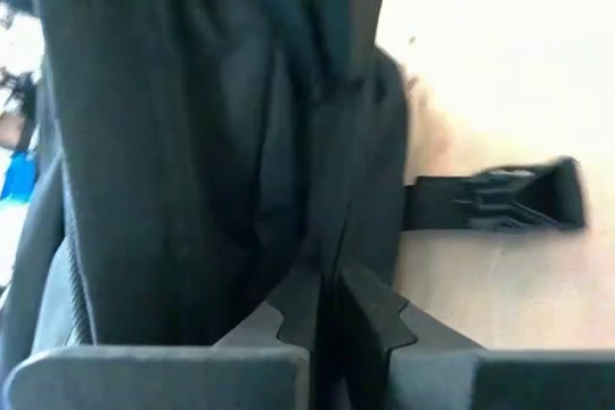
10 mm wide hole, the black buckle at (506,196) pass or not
No.

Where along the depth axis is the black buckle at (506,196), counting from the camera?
About 13.0 cm.

